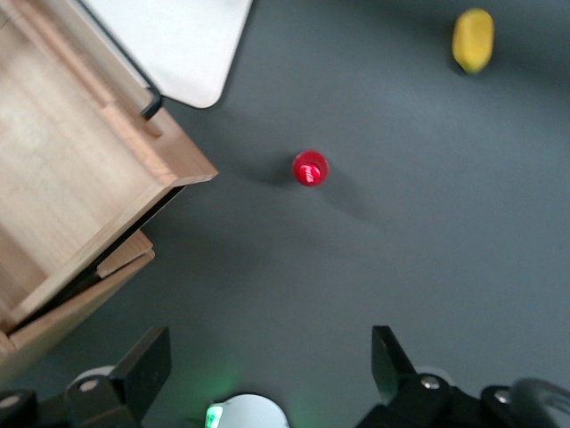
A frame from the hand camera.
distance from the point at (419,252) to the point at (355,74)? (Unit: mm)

around 333 mm

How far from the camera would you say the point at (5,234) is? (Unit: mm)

around 428 mm

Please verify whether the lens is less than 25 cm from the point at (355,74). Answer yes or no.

no

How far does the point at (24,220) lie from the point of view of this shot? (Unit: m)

around 0.435 m

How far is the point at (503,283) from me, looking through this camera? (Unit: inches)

around 24.6 in

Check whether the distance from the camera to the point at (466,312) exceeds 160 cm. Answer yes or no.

no

